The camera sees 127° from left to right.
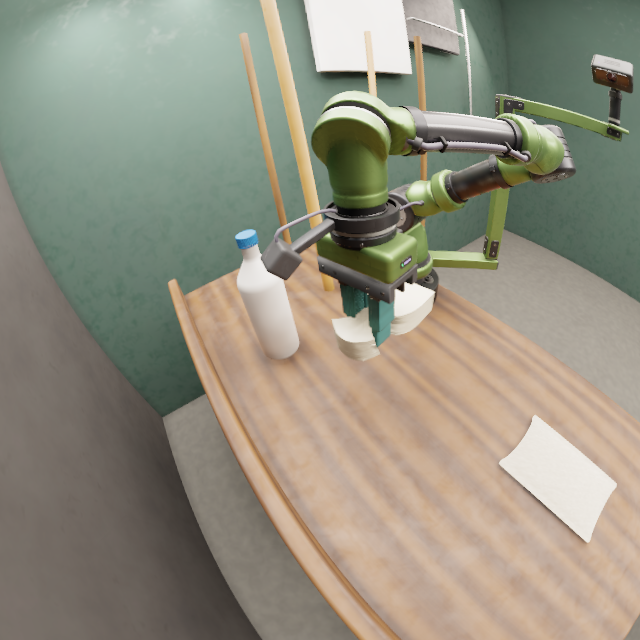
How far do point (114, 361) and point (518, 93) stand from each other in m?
3.520

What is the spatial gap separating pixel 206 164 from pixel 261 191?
273 mm

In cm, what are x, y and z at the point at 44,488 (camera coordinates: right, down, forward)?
(-57.0, 34.9, 32.4)

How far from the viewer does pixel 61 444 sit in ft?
1.537

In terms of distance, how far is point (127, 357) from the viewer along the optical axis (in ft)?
3.727

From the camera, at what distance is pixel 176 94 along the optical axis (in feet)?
2.378

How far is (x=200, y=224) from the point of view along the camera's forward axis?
1.062 meters

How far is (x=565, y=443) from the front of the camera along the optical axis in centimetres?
32.4

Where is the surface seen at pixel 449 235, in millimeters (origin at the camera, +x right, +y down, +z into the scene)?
(1042, -680, 2094)

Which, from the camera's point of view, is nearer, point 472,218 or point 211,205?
point 211,205

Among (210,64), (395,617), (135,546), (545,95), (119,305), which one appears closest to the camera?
(395,617)

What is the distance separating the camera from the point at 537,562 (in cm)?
21.1

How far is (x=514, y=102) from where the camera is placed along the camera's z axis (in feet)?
1.123

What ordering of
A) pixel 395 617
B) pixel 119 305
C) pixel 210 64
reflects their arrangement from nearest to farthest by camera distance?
1. pixel 395 617
2. pixel 210 64
3. pixel 119 305

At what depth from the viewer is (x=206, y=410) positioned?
1.432 metres

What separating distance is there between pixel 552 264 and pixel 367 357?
2.666 m

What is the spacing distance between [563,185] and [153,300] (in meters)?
3.124

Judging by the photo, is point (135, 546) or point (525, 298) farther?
point (525, 298)

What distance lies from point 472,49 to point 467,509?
2559mm

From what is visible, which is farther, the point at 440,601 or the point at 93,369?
the point at 93,369

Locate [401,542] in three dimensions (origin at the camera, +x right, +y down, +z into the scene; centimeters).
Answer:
(10.8, 29.6, 29.4)

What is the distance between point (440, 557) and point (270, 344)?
46.0 centimetres

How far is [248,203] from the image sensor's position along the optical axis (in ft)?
3.716
